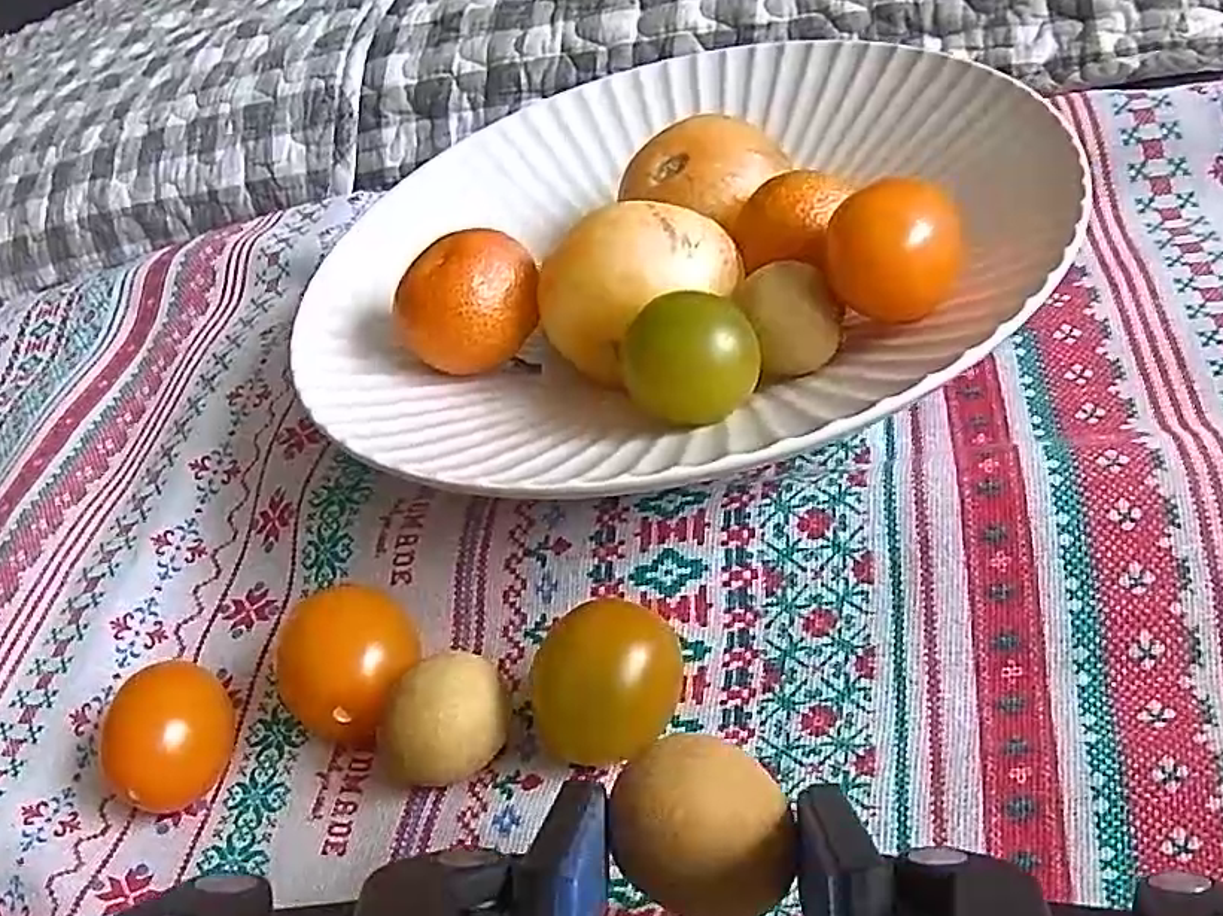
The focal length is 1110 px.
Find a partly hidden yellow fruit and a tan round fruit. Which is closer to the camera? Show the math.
Partly hidden yellow fruit: at (696, 808), depth: about 13.0 cm
Tan round fruit: at (787, 304), depth: about 24.2 cm
Depths: 13.0 < 24.2
Closer to the camera: partly hidden yellow fruit
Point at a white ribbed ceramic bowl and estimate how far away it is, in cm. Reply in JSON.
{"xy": [854, 109], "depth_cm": 31.9}
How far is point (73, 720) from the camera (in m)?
0.247
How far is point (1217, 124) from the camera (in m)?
0.286
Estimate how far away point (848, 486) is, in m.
0.233
